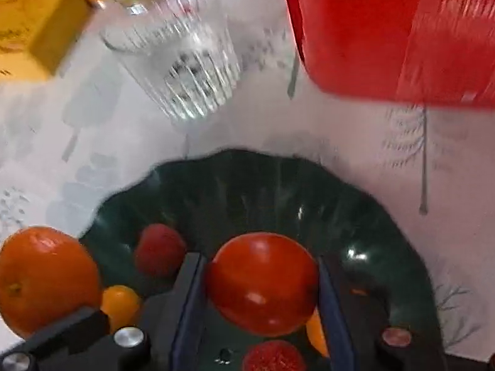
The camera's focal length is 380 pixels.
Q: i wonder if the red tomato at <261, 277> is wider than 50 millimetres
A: No.
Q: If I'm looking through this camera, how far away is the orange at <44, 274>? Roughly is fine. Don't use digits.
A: One hundred fourteen millimetres.
